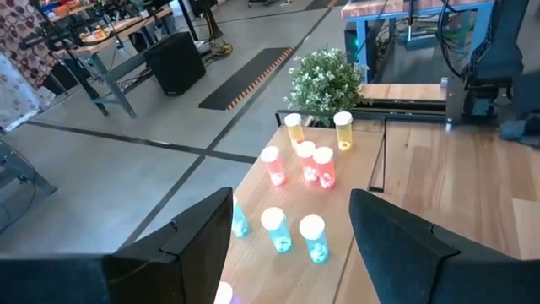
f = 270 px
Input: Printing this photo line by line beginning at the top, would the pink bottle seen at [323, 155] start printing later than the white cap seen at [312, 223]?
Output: No
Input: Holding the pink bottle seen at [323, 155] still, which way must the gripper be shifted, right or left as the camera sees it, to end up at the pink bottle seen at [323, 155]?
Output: Right
